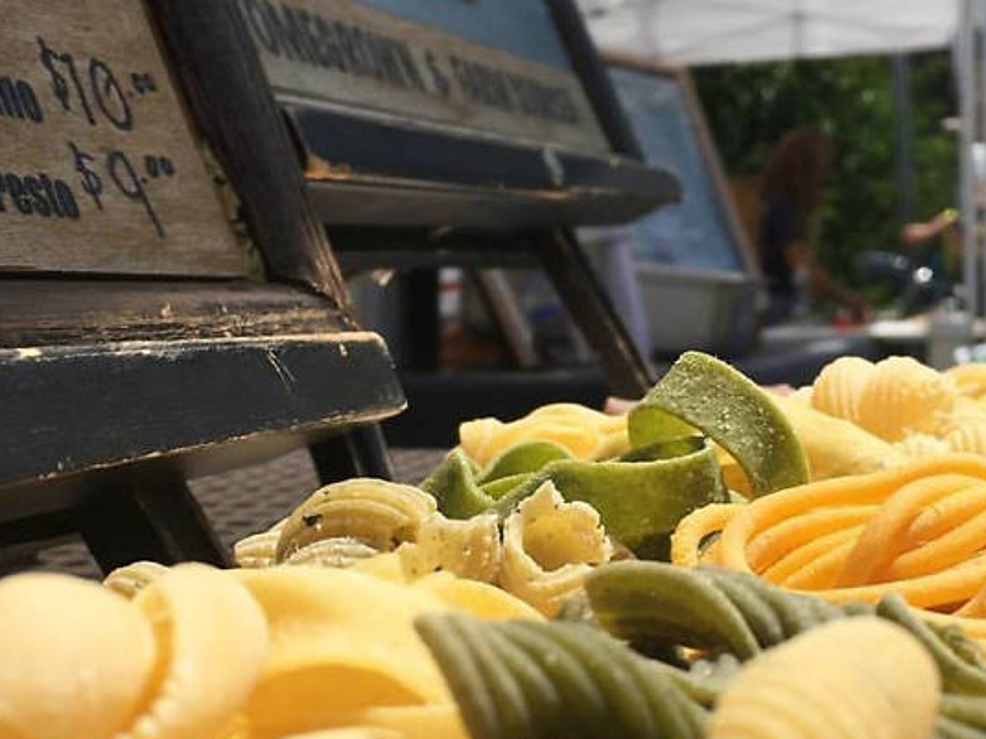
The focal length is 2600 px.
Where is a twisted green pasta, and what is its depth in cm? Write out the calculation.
Pixel: (563, 688)
Edges: (419, 633), (706, 721)
Apparent size = √((706 − 419)² + (721 − 633)²) = 300 px
Real size ≈ 3.6 cm
Distance = focal length × real size ÷ apparent size = 2600 × 3.6 ÷ 300 = 31.2 cm
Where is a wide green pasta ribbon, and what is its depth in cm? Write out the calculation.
Pixel: (601, 483)
Edges: (421, 483), (723, 487)
Apparent size = √((723 − 421)² + (487 − 483)²) = 302 px
Real size ≈ 5.0 cm
Distance = focal length × real size ÷ apparent size = 2600 × 5.0 ÷ 302 = 43.0 cm
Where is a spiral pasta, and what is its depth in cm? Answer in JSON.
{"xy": [94, 675], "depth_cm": 28.3}
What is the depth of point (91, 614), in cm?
28.6
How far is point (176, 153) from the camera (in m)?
0.507
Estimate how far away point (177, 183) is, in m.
0.504
